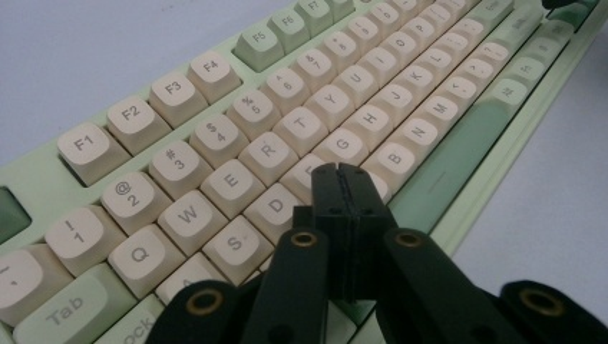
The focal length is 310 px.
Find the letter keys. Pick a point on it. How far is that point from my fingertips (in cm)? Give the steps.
Where the fingertips would meet: pixel (330, 193), depth: about 11.4 cm
Letter keys: pixel (287, 129), depth: about 12.7 cm
Ahead = object depth - fingertip depth = 12.7 - 11.4 = 1.3 cm
Right of the fingertips: about -1.6 cm
Down from the fingertips: about -2.5 cm
Distance = sqrt(ahead^2 + right^2 + down^2) = sqrt(1.3^2 + (-1.6)^2 + (-2.5)^2) = 3.2 cm
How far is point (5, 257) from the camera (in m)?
0.092
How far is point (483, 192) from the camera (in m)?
0.129
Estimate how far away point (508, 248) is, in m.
0.139
